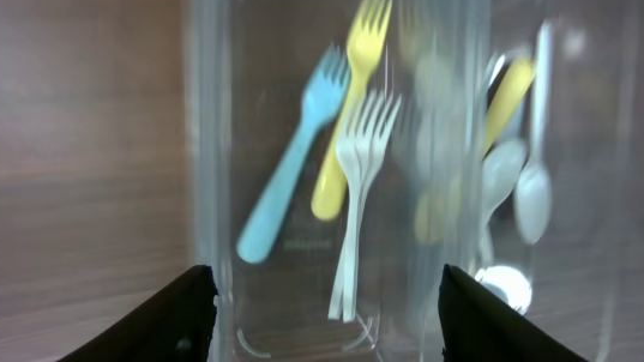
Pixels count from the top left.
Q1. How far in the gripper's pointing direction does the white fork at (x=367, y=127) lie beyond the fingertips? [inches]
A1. 7.3

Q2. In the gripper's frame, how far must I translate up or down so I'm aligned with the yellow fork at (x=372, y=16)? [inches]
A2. 1.4 up

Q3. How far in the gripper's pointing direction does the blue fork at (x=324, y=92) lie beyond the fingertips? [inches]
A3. 7.5

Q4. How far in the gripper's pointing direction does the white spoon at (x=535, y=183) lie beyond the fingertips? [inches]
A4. 7.3

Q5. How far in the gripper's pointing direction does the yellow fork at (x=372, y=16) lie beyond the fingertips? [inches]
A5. 8.5

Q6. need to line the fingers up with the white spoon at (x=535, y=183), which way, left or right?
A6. right

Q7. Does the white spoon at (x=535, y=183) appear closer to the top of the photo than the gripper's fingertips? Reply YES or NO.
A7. YES.

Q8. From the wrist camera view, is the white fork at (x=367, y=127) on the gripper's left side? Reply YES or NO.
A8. NO.

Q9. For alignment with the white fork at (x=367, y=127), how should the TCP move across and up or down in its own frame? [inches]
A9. 1.1 right, 1.5 down

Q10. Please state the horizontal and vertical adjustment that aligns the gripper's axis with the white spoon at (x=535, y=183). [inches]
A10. 6.3 right, 3.3 down

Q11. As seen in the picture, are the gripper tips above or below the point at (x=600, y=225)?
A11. Below.

